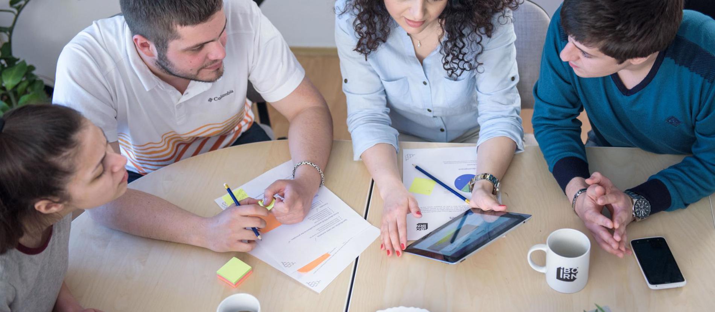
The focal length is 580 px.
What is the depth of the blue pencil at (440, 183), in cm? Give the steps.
Edge pixels: (414, 165), (469, 202)
True size across the line of sight: about 16.1 cm
Size in the image = sqrt((469 - 414)^2 + (202 - 165)^2) = 66 px
Distance from the camera = focal length * true size / size in the image = 580 * 16.1 / 66 = 141.5 cm
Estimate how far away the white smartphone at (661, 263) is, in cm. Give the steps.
Edge pixels: (647, 237), (669, 288)
True size across the line of sight: about 11.0 cm
Size in the image = sqrt((669 - 647)^2 + (288 - 237)^2) = 56 px
Distance from the camera = focal length * true size / size in the image = 580 * 11.0 / 56 = 113.9 cm
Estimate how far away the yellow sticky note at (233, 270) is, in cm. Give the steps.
Edge pixels: (222, 279), (243, 261)
True size across the line of sight: about 5.8 cm
Size in the image = sqrt((243 - 222)^2 + (279 - 261)^2) = 28 px
Distance from the camera = focal length * true size / size in the image = 580 * 5.8 / 28 = 120.1 cm
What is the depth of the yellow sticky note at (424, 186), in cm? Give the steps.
Edge pixels: (410, 184), (433, 188)
True size across the line of sight: about 5.7 cm
Size in the image = sqrt((433 - 410)^2 + (188 - 184)^2) = 23 px
Distance from the camera = focal length * true size / size in the image = 580 * 5.7 / 23 = 143.7 cm
